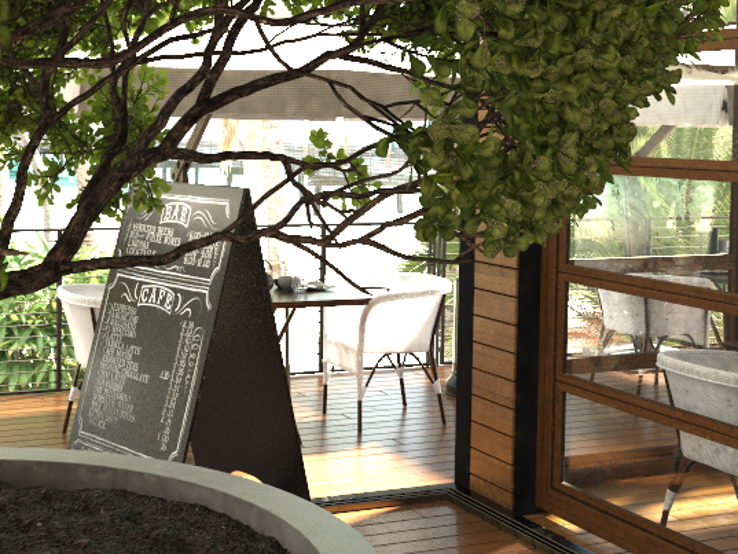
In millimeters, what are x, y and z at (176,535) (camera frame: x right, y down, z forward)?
(-375, 501, 2388)

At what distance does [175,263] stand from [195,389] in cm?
53

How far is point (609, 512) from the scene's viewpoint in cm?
494

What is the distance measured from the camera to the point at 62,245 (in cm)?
195

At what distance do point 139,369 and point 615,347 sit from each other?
1836 mm

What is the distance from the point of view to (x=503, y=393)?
5284 mm

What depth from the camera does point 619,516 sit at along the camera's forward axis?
4.89m

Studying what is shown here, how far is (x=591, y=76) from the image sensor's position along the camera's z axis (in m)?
1.13

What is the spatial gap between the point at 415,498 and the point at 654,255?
1547mm

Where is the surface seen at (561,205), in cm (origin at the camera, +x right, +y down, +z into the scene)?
(21, -8, 138)

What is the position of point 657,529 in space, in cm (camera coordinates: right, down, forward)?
(105, 92, 470)

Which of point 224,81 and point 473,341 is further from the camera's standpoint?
point 473,341

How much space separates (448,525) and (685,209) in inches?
64.0

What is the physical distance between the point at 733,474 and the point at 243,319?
182 cm

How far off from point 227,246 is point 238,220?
2.48 metres

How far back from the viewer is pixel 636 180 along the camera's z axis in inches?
185

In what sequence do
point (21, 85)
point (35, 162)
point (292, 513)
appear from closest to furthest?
point (292, 513), point (21, 85), point (35, 162)

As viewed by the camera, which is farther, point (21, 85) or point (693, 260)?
point (693, 260)

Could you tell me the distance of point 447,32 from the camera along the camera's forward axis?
3.48 feet

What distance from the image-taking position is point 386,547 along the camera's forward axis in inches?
191

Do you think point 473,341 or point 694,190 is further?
point 473,341

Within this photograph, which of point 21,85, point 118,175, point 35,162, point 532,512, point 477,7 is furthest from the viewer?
point 35,162

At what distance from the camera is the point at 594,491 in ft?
16.5
